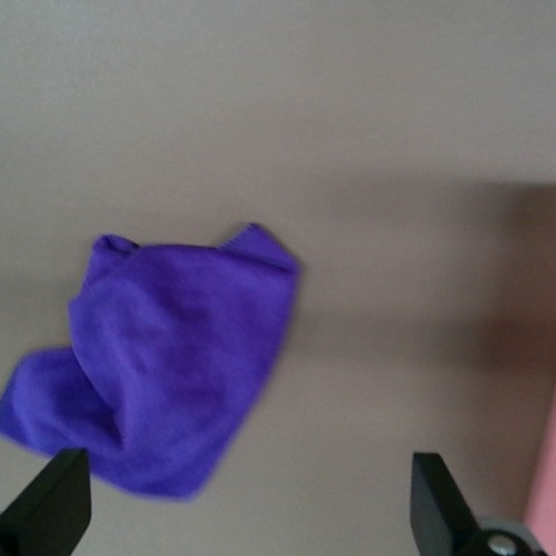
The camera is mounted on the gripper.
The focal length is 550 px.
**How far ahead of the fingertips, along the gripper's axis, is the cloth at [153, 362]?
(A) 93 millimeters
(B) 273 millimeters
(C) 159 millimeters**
C

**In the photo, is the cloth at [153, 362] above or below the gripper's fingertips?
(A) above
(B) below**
A

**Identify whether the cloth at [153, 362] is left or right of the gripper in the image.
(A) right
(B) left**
B

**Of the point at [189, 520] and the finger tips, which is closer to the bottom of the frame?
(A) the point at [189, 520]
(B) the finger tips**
A

